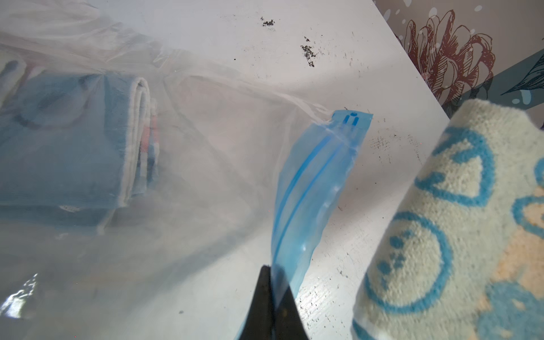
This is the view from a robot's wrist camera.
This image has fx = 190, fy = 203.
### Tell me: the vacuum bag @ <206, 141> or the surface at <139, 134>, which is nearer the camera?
surface at <139, 134>

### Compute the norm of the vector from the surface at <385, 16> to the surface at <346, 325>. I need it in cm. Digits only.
70.3

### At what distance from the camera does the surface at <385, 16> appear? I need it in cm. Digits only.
54.6

